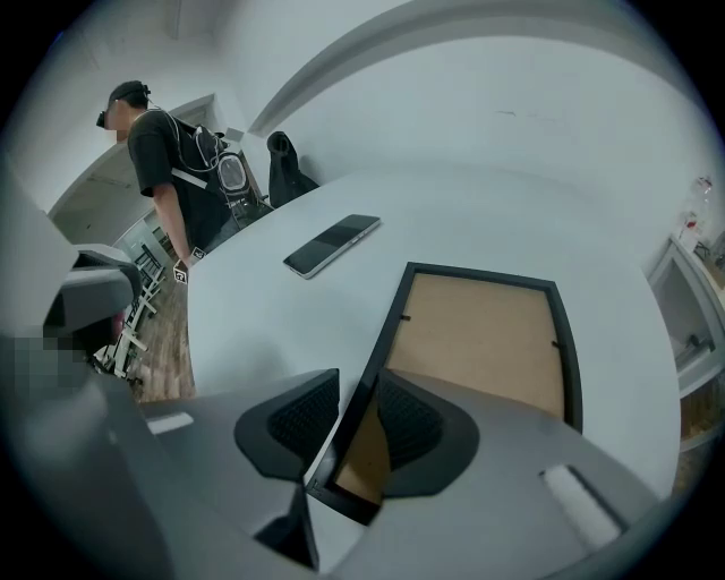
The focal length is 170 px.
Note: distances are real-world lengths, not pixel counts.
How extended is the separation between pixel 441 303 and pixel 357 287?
9.5 centimetres

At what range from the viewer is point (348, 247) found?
264 mm

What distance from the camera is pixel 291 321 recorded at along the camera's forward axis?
0.187 meters

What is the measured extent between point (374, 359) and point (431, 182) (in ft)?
1.641

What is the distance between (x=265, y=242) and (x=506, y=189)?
2.060 ft

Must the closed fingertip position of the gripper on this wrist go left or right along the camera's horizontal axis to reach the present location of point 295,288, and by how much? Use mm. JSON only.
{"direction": "left", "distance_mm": 87}

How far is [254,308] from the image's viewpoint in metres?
0.216

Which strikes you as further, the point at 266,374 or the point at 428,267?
the point at 428,267

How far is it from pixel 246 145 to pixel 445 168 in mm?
2375

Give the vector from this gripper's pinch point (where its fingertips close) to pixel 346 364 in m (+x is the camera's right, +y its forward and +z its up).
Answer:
(-0.008, 0.034, -0.012)

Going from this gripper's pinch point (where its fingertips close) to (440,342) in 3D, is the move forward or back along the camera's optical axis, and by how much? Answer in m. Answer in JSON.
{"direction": "forward", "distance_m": 0.027}

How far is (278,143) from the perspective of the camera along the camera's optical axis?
95.6 centimetres

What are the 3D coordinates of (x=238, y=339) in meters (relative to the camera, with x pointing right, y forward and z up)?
(-0.157, 0.183, -0.063)

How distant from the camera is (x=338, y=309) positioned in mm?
185

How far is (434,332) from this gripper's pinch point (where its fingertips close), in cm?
7.8

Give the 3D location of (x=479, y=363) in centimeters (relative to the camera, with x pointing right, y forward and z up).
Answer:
(9.1, 11.4, -5.8)

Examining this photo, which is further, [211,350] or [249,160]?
[249,160]

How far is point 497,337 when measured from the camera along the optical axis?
0.123 meters

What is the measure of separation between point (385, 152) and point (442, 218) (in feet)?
2.815

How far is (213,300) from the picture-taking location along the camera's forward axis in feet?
0.842

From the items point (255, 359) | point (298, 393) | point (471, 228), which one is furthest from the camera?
point (471, 228)

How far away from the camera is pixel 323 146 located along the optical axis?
1066 millimetres

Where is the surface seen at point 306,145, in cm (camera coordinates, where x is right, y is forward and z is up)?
(-48.0, 115.1, 120.3)

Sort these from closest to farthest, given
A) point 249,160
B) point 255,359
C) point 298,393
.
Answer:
1. point 298,393
2. point 255,359
3. point 249,160

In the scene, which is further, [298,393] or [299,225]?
[299,225]

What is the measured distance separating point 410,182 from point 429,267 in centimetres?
39.7

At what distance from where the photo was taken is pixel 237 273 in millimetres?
300
